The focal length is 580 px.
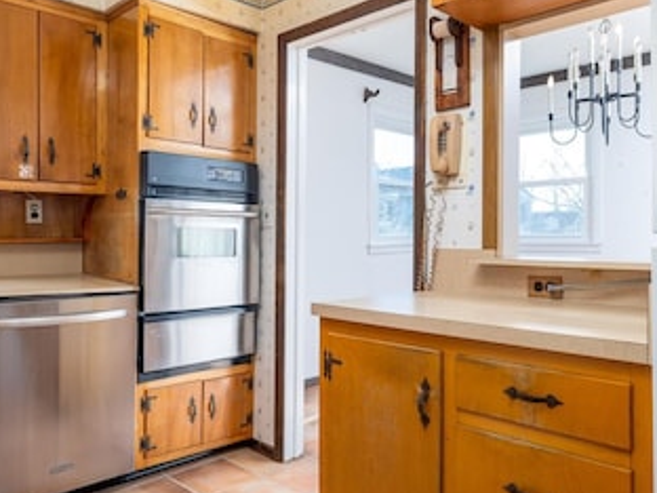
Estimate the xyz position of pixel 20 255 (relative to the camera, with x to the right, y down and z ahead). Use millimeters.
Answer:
(-1608, 49, 3036)

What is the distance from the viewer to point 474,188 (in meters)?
2.27

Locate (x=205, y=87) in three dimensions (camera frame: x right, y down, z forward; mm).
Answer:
(-643, -831, 3046)

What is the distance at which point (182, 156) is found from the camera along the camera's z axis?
114 inches

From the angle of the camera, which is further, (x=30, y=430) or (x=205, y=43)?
(x=205, y=43)

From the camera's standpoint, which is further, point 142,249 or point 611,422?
point 142,249

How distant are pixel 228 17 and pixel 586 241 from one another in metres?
3.41

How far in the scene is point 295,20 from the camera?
10.0 feet

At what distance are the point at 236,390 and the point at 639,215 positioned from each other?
3464 mm

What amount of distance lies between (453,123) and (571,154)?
10.2ft

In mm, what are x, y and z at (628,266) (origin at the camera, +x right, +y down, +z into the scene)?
(942, 63, 1825)

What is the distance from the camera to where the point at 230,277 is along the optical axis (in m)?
3.11

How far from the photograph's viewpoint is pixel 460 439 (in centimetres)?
151

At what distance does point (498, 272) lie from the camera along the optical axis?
7.20 feet

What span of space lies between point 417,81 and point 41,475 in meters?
2.32

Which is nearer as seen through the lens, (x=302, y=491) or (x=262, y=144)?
(x=302, y=491)

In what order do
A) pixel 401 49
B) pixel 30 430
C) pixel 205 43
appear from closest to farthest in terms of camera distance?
pixel 30 430
pixel 205 43
pixel 401 49

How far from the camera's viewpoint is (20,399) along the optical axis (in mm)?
2407

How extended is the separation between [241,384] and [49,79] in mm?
1851

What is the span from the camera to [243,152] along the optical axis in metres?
3.21

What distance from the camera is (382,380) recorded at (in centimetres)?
169

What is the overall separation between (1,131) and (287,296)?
1579 mm

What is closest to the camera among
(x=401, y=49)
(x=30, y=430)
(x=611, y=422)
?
(x=611, y=422)
